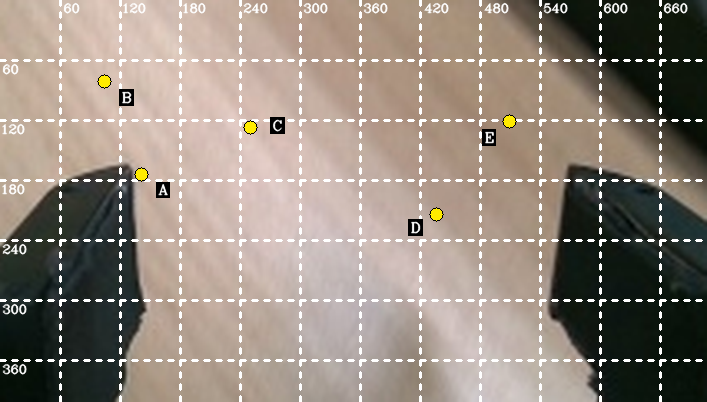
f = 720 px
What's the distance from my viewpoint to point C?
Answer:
About 152 millimeters.
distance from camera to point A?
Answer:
Its depth is about 145 millimeters.
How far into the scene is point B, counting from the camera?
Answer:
Approximately 151 millimeters.
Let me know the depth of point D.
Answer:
Somewhere near 153 millimeters.
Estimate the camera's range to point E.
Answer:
About 163 millimeters.
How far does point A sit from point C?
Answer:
Roughly 25 millimeters in a straight line.
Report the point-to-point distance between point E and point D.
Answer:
~29 millimeters
